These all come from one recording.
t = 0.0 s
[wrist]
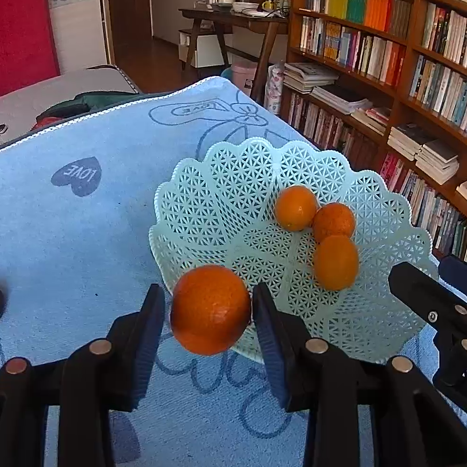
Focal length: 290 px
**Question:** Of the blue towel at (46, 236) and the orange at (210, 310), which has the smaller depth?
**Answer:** the orange

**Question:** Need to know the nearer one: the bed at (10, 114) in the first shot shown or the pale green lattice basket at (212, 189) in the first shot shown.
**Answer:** the pale green lattice basket

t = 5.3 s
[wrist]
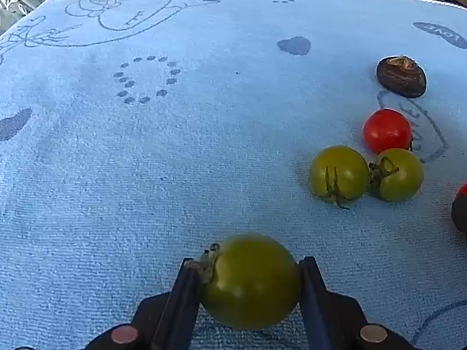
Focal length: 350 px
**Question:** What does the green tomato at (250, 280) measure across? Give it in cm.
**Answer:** approx. 3.0 centimeters

